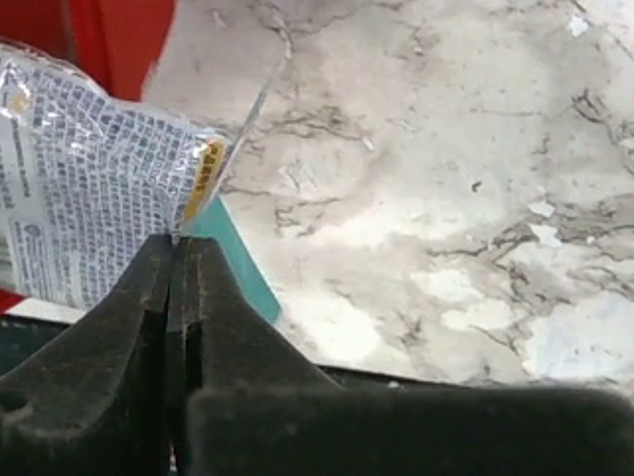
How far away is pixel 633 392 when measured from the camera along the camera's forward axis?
0.324m

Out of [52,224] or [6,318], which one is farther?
[6,318]

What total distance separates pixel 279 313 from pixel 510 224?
10.4cm

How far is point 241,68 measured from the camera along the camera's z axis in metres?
0.294

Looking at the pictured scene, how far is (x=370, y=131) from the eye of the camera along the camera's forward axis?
0.296 meters

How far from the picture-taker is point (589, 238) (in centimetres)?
29.9

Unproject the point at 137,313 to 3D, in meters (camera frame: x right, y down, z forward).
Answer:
(-0.024, 0.010, 0.102)

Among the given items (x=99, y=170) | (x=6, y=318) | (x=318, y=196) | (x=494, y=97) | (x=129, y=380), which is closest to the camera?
(x=129, y=380)

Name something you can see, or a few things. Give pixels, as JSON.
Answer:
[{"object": "clear printed plastic packet", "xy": [54, 172]}]

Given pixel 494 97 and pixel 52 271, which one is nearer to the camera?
pixel 52 271

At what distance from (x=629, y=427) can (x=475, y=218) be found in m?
0.272

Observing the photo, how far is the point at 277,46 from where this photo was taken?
28.8cm

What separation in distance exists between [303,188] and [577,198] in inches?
3.97

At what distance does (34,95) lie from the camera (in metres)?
0.138

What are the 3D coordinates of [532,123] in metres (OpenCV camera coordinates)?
(0.075, -0.041, 0.283)

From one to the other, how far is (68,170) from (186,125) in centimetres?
2.9

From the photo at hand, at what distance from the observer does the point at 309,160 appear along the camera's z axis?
30.7 centimetres

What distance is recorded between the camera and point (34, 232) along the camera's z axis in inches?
6.24
